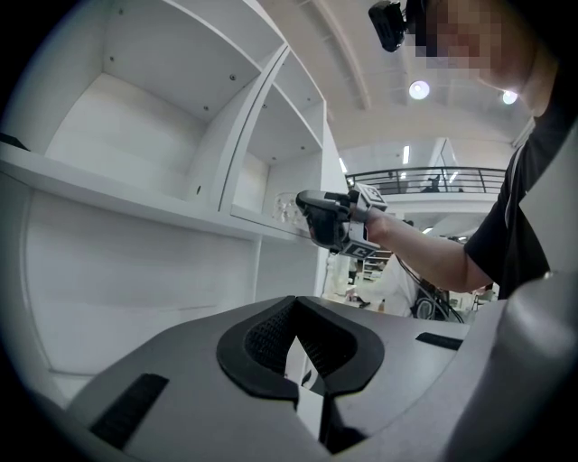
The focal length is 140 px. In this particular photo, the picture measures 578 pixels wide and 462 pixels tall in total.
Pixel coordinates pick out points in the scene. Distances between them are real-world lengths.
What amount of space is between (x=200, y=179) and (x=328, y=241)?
0.262 meters

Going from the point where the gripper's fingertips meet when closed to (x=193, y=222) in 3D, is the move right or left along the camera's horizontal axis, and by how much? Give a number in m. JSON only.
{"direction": "left", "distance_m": 0.148}

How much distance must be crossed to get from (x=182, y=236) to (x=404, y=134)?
5410 millimetres

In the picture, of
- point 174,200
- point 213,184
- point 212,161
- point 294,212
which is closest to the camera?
point 174,200

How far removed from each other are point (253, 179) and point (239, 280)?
1.212 feet

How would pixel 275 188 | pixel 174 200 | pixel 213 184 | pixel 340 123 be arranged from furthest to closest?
pixel 340 123 > pixel 275 188 > pixel 213 184 > pixel 174 200

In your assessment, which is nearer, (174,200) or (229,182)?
(174,200)

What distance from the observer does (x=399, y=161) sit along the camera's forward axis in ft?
11.306

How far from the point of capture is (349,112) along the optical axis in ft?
10.838

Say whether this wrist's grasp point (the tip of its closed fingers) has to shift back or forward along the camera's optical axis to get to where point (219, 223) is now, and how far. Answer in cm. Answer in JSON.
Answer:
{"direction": "forward", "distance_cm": 4.4}

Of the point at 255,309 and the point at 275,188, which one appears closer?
the point at 255,309

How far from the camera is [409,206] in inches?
105.22

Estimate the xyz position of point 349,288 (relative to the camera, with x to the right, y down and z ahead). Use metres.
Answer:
(0.655, 0.654, 1.431)

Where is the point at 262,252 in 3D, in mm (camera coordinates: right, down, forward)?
(-110, 78, 500)

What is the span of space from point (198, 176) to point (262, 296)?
0.430 metres

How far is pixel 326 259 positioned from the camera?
1.124 metres

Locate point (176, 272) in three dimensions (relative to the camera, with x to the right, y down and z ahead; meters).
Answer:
(-0.300, 0.107, 0.287)

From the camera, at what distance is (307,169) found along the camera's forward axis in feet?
1.409

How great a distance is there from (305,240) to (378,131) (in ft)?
16.490

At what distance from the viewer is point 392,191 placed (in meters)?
3.107

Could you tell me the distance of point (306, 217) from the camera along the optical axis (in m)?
0.300

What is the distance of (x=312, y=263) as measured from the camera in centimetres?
38.2

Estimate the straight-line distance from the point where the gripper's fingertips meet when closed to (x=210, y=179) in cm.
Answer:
16.9

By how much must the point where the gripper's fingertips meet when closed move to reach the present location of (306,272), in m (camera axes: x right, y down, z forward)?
(0.035, 0.066, 0.277)

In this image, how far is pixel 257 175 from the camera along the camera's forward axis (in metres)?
0.494

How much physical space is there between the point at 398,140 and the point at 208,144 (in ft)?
17.014
